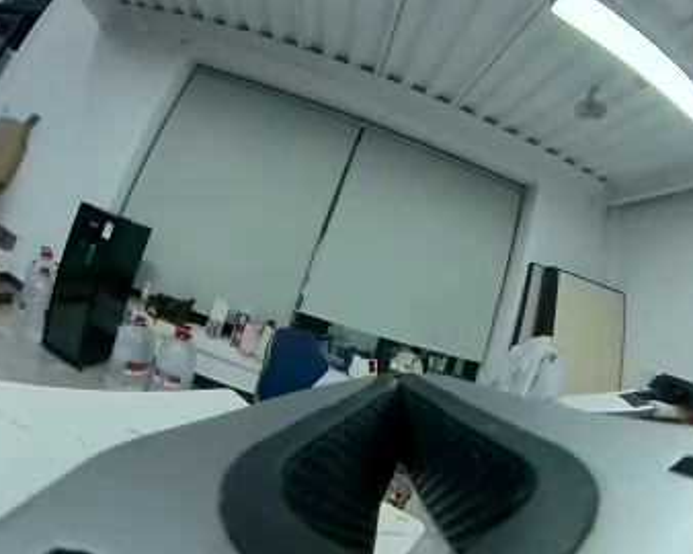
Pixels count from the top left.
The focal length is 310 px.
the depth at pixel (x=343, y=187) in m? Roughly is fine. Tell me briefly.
The depth is 2.9 metres.
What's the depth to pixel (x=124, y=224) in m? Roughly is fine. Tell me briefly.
Approximately 2.0 metres.
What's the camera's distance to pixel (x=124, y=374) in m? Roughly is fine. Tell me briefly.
The depth is 2.0 metres.
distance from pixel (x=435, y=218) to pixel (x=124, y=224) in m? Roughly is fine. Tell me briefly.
Looks like 2.6 metres.
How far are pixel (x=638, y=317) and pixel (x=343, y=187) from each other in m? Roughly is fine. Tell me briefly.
It comes to 3.2 metres.
